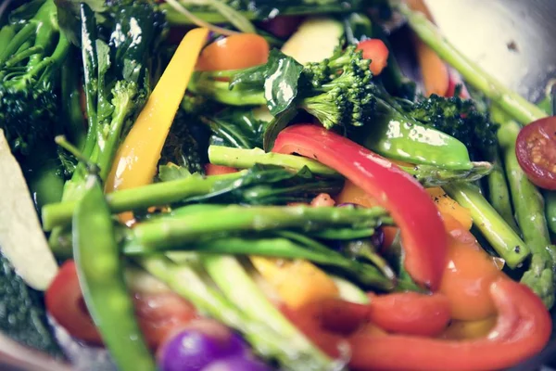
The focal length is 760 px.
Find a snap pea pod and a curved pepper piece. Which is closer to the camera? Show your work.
Snap pea pod: at (412, 141), depth ≈ 33.5 cm
Curved pepper piece: at (384, 191), depth ≈ 29.5 cm
Compare the depths: 29.5 < 33.5
Closer: curved pepper piece
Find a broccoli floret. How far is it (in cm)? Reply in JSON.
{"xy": [313, 86], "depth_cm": 33.7}
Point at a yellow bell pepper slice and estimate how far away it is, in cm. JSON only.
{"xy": [157, 119], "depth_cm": 33.3}
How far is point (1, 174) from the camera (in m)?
0.304
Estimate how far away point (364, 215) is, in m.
0.291
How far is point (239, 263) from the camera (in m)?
0.281
